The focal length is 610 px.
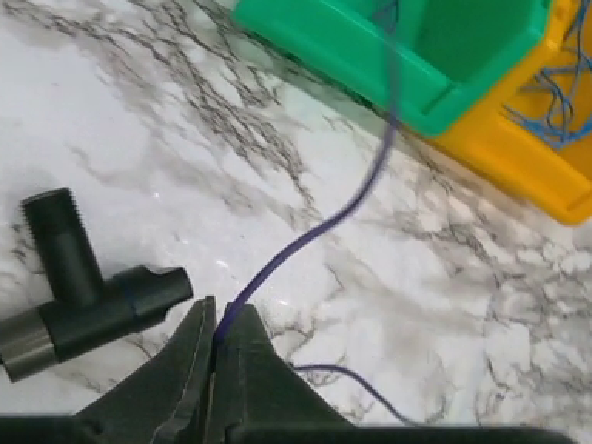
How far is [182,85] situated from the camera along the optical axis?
26.6 centimetres

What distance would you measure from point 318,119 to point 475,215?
0.395 ft

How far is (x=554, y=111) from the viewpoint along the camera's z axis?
0.382m

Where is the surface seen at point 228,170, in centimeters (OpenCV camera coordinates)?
(-3.1, -2.4, 27.7)

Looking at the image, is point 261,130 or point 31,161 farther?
point 261,130

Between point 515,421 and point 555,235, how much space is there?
0.122m

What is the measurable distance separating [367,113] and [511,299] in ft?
0.497

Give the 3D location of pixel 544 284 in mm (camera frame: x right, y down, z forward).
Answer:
(158, 40, 395)

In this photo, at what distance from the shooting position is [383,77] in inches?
11.02

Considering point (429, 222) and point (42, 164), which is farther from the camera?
point (429, 222)

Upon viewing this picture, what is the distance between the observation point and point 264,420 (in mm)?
76

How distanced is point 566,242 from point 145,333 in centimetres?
29.0

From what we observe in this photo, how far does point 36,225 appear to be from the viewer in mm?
216

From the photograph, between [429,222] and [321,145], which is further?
[429,222]

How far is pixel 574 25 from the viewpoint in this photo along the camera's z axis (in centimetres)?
37.6

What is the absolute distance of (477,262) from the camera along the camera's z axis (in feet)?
1.191

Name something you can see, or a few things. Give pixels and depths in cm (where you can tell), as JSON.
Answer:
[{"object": "blue strand", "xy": [326, 227]}, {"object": "black fitting", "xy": [63, 304], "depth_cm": 21.8}]

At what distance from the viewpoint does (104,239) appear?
245mm
